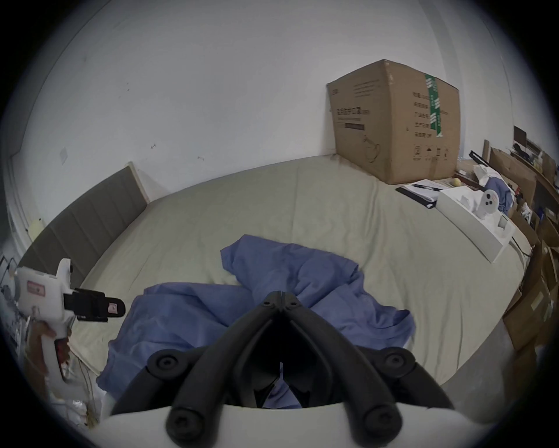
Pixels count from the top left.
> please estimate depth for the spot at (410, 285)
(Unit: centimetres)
23.3cm, roughly.
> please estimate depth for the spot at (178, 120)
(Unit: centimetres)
81.9cm, roughly.
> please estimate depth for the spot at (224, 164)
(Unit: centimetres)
103.7cm, roughly.
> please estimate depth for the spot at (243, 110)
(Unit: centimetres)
85.6cm, roughly.
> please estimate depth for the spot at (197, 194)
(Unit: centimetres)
86.0cm, roughly.
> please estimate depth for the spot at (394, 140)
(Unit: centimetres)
46.4cm, roughly.
